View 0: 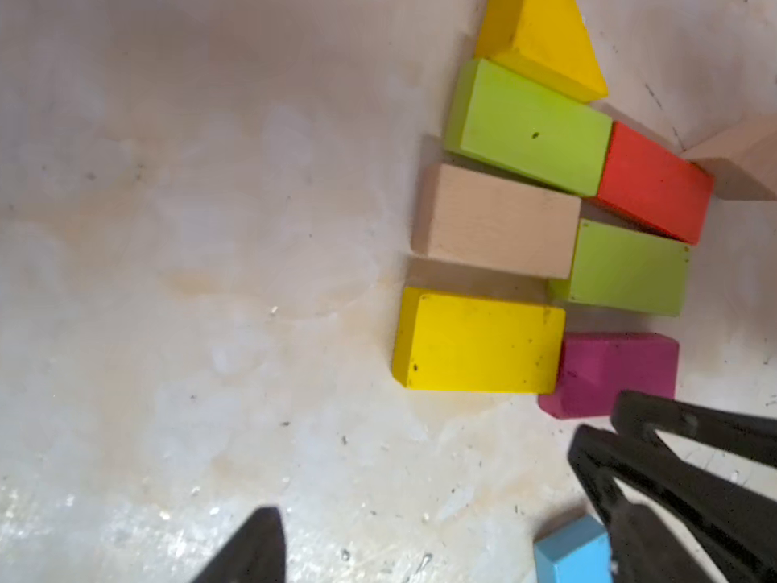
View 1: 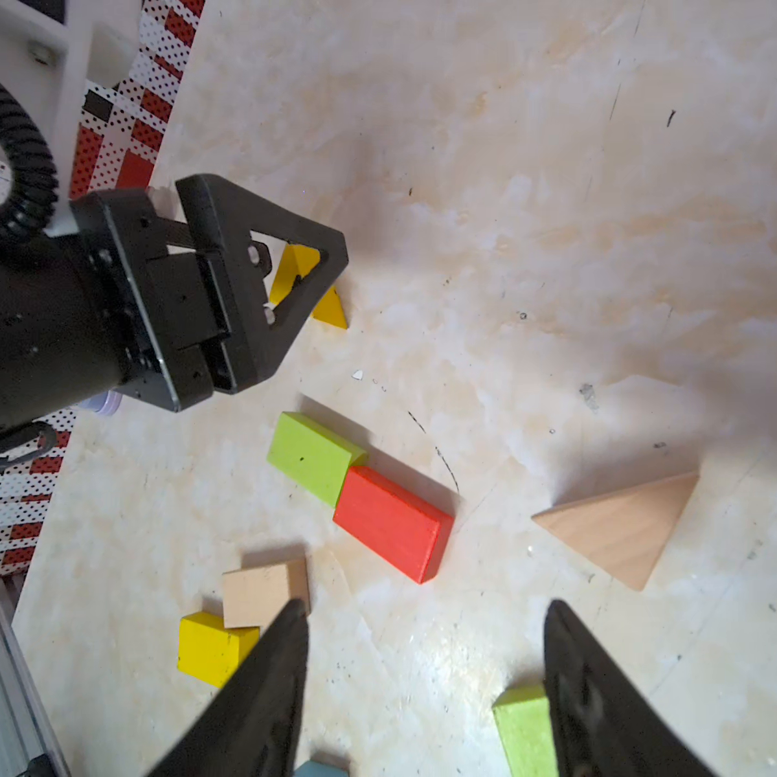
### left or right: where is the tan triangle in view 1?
Right

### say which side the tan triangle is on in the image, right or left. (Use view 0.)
Right

